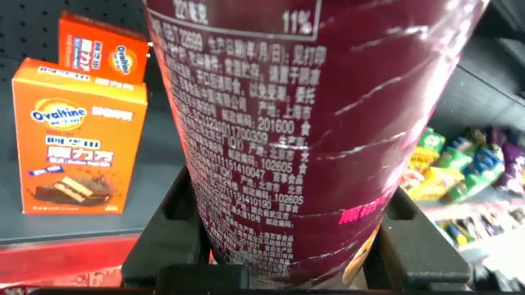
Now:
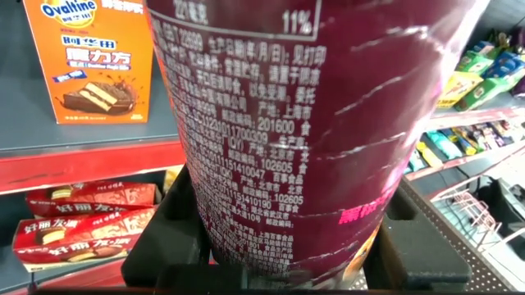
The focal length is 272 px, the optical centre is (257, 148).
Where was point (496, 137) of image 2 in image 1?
[486, 225]
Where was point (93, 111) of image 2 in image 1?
[66, 202]
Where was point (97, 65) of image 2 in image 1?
[77, 161]
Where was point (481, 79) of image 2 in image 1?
[462, 176]
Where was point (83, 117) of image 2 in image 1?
[53, 208]
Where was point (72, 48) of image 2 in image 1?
[55, 147]
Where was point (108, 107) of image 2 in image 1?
[82, 199]
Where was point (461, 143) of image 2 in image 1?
[451, 231]
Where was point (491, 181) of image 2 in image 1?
[487, 273]
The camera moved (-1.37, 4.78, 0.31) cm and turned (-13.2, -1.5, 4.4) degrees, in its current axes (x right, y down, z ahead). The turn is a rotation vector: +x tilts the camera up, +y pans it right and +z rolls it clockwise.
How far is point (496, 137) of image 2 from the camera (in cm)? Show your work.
Same point in image 1: (486, 225)
Lens distortion: small
Corrected for the turn = (486, 225) rotated by (13.2, 1.5, -4.4) degrees = (494, 144)
Parallax in y = 144 − 137 = 7 px, too small to triangulate
Estimated depth ≈ 149.9 cm
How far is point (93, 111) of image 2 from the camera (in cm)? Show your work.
Same point in image 1: (66, 202)
Lens distortion: small
Corrected for the turn = (66, 202) rotated by (13.2, 1.5, -4.4) degrees = (83, 152)
Parallax in y = 152 − 111 = 41 px
Pixels from centre = 152 − 148 = 4 px
Depth = (focal length × move down − pixels from centre × move ahead) ÷ parallax = (272 × 4.78 − 4 × 0.31) ÷ 41 = (1300.16 − 1.24) ÷ 41 = 1298.92 ÷ 41 = 31.7 cm
